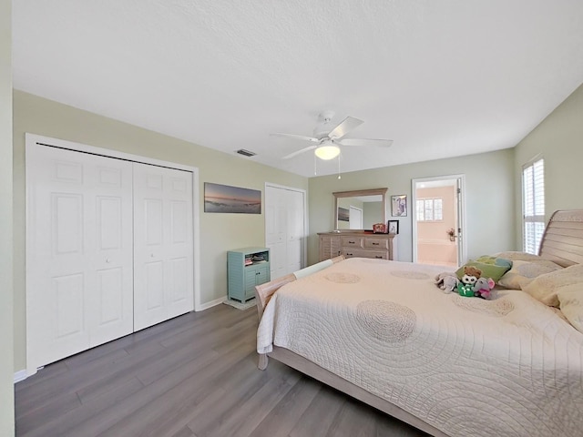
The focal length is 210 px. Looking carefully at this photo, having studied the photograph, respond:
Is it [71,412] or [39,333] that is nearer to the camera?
[71,412]

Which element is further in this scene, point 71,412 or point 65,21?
point 71,412

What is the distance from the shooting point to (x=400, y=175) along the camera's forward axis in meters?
4.11

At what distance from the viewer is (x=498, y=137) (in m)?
2.76

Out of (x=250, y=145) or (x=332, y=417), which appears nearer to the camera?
(x=332, y=417)

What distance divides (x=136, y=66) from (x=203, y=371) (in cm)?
244

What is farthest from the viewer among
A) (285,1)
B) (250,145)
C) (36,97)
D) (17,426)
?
(250,145)

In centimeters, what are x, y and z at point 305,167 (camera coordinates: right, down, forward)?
(29, -105, 437)

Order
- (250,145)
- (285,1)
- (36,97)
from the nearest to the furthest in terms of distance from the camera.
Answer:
(285,1) < (36,97) < (250,145)

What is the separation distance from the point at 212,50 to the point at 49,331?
2.73 m

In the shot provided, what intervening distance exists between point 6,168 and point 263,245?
3413mm

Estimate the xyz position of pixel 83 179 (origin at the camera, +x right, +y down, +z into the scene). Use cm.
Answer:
(-207, -38, 208)

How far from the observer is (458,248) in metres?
3.69

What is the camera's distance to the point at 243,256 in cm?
321

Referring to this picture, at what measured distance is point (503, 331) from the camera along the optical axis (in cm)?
106

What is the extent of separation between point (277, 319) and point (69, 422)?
146 cm

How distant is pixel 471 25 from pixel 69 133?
324 centimetres

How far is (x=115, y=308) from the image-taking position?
2281 millimetres

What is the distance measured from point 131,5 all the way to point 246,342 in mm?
2691

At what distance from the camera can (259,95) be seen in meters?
1.82

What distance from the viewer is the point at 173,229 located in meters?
2.79

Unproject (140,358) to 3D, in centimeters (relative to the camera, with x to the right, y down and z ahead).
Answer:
(-144, 133, 200)

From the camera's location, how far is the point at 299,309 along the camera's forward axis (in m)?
1.63
